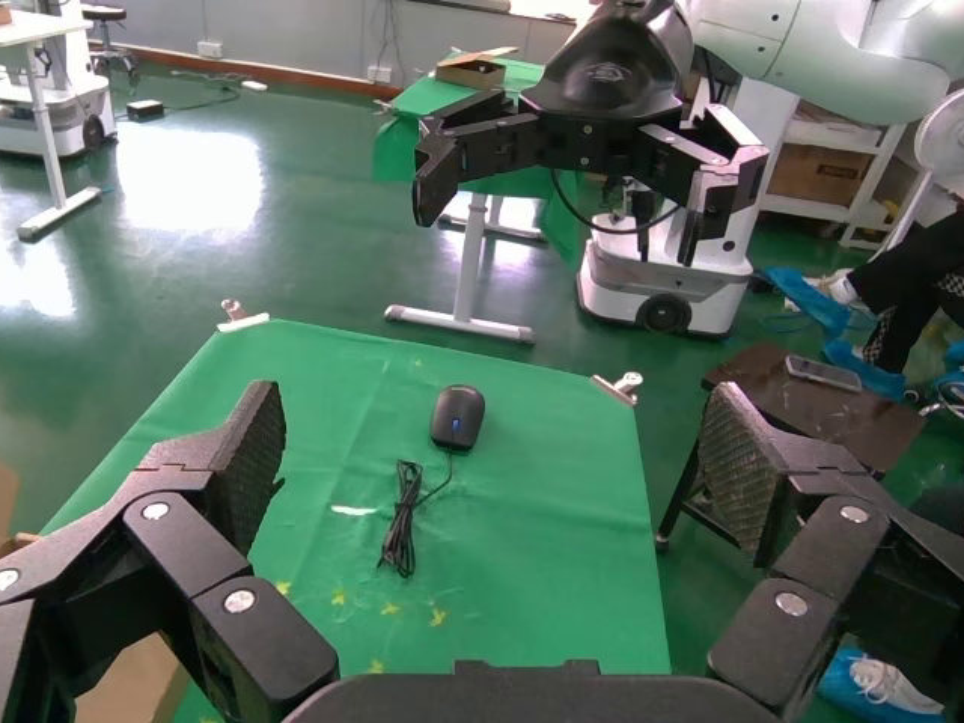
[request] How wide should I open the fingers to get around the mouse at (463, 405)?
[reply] about 0.056 meters
